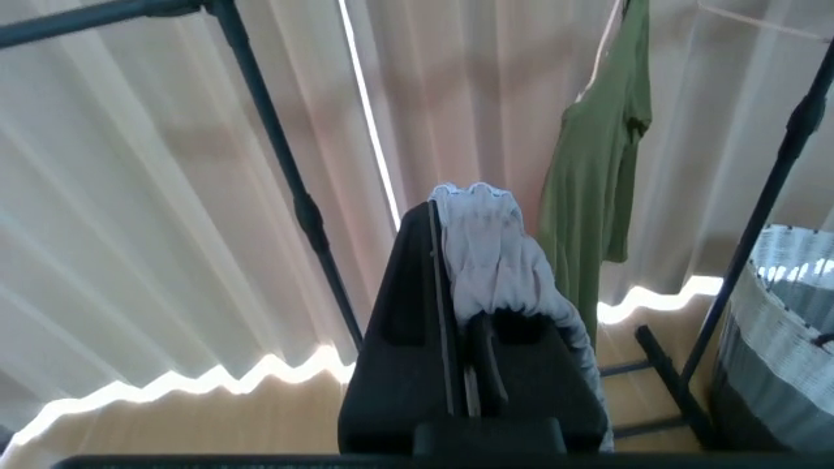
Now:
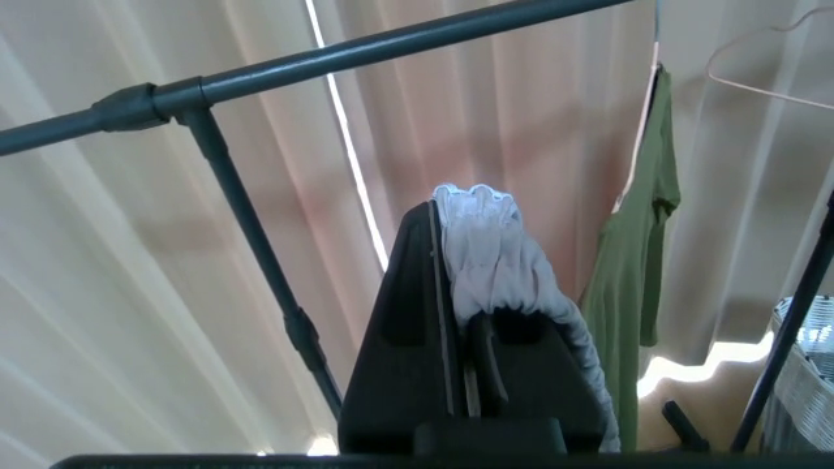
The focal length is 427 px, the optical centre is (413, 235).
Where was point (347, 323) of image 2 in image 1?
[349, 235]
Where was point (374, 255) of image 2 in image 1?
[376, 169]
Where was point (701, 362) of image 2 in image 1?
[676, 292]
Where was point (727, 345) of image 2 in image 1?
[703, 279]
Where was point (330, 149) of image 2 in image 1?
[337, 63]
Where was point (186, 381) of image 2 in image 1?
[203, 281]
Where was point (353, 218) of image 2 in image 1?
[357, 133]
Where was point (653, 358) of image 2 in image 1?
[632, 288]
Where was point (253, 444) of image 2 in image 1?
[264, 348]
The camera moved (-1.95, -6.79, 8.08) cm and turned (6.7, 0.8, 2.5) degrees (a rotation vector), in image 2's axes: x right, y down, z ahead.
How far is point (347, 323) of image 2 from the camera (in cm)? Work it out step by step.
In image 1: (349, 235)
Lens distortion: small
Corrected for the turn = (349, 235) rotated by (-6.7, -0.8, -2.5) degrees = (344, 288)
Disparity in y = 288 - 323 = -35 px
Pixels from centre = 288 - 235 = 53 px
Depth = (focal length · move down - pixels from centre · move ahead) / disparity = (427 · (-6.79) - 53 · 8.08) / (-35) = (-2899.33 - 428.24) / (-35) = -3327.57 / (-35) = 95.1 cm
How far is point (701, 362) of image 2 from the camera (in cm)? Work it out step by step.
In image 1: (676, 292)
Lens distortion: small
Corrected for the turn = (676, 292) rotated by (-6.7, -0.8, -2.5) degrees = (677, 331)
Disparity in y = 331 - 362 = -31 px
Pixels from centre = 331 - 235 = 96 px
Depth = (focal length · move down - pixels from centre · move ahead) / disparity = (427 · (-6.79) - 96 · 8.08) / (-31) = (-2899.33 - 775.68) / (-31) = -3675.01 / (-31) = 118.5 cm
